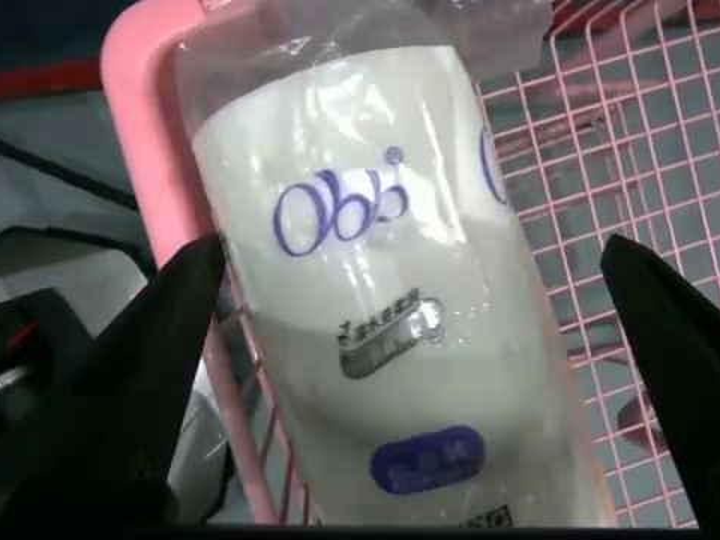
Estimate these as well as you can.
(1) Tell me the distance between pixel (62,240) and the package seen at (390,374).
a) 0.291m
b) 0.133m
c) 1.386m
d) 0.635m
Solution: d
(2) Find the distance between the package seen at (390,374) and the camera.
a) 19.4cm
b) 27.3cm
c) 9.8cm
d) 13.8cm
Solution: c
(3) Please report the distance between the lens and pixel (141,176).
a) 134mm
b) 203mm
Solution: a
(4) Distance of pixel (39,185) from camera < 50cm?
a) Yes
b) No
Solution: b
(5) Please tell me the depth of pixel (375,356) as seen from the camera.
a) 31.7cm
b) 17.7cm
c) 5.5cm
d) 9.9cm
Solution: d
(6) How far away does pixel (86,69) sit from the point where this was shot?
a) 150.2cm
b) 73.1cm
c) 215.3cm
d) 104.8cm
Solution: b
